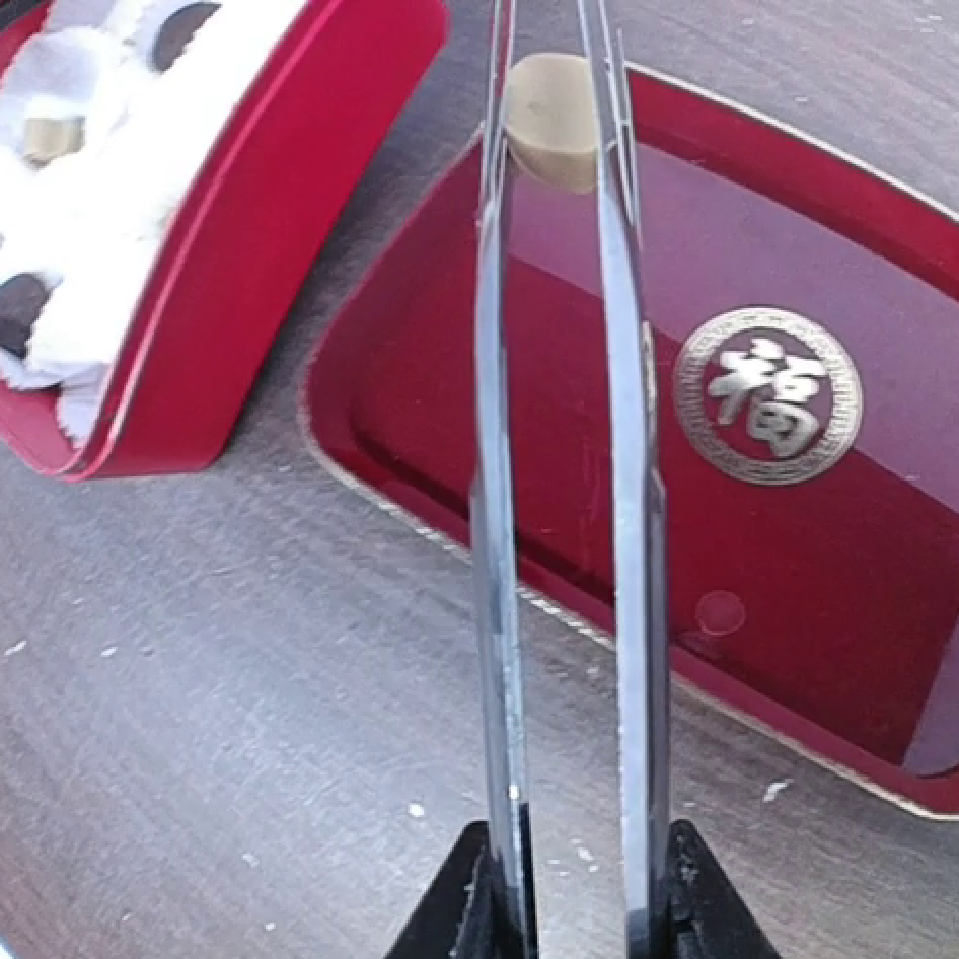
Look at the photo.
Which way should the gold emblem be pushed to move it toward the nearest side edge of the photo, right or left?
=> Right.
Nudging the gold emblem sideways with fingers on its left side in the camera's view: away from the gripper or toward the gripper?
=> Away from the gripper.
